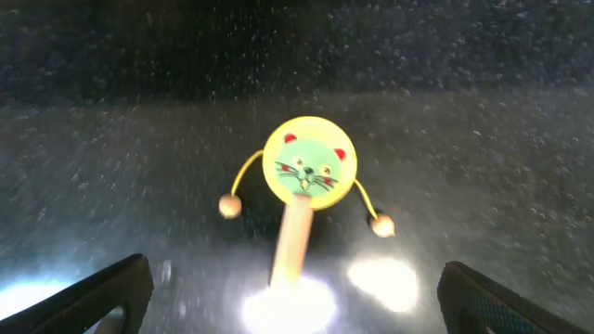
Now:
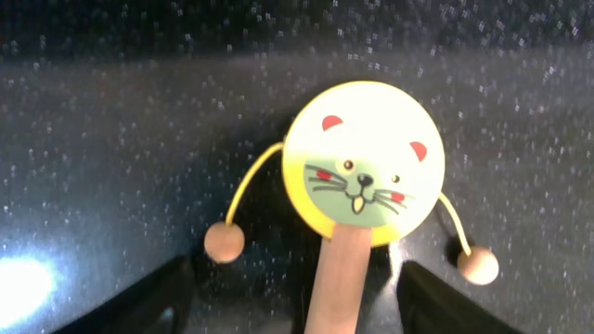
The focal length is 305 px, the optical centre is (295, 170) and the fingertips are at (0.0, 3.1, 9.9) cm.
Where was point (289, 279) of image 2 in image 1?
[267, 230]
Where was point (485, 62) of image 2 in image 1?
[385, 104]
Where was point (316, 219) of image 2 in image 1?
[281, 192]
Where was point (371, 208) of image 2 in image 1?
[313, 187]
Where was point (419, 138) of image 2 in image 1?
[341, 147]
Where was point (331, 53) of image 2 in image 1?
[293, 100]
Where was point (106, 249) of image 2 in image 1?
[164, 210]
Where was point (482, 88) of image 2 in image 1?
[384, 119]
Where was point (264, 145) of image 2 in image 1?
[253, 151]
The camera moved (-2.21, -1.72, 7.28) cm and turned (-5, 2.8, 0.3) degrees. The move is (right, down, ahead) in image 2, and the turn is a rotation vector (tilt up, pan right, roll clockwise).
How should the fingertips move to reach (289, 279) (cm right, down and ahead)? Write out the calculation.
Same point in image 1: (267, 230)
Lens distortion: small
Corrected for the turn = (267, 230) rotated by (5, -2.8, -0.3) degrees = (253, 203)
Shift in y = 203 − 279 = -76 px
Pixels from centre = 203 − 170 = 33 px
Depth = (focal length × move down − pixels from centre × move ahead) ÷ shift = (305 × (-1.72) − 33 × 7.28) ÷ (-76) = (-524.6 − 240.24) ÷ (-76) = -764.84 ÷ (-76) = 10.1 cm
Right of the camera = (x − centre x) × depth ÷ focal length = (289 − 295) × 10.1 ÷ 305 = -0.2 cm
Down from the camera = (y − centre y) × depth ÷ focal length = (279 − 170) × 10.1 ÷ 305 = 3.6 cm
Offset = (right, down, depth) − fingertips = (-0.2, 3.6, 10.1) − (0.0, 3.1, 9.9) = (-0.2, 0.5, 0.2) cm
If I closed now, would that point be between the fingertips? yes
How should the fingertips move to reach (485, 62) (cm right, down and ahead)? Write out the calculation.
Same point in image 1: (385, 104)
Lens distortion: small
Corrected for the turn = (385, 104) rotated by (5, -2.8, -0.3) degrees = (370, 76)
Shift in x = 370 − 485 = -115 px
Pixels from centre = 370 − 295 = 75 px
Depth = (focal length × move right − pixels from centre × move ahead) ÷ shift = (305 × (-2.21) − 75 × 7.28) ÷ (-115) = (-674.05 − 546) ÷ (-115) = -1220.05 ÷ (-115) = 10.6 cm
Right of the camera = (x − centre x) × depth ÷ focal length = (485 − 295) × 10.6 ÷ 305 = 6.6 cm
Down from the camera = (y − centre y) × depth ÷ focal length = (62 − 170) × 10.6 ÷ 305 = -3.8 cm
Offset = (right, down, depth) − fingertips = (6.6, -3.8, 10.6) − (0.0, 3.1, 9.9) = (6.6, -6.9, 0.7) cm
If I closed now, would that point be between the fingertips? no
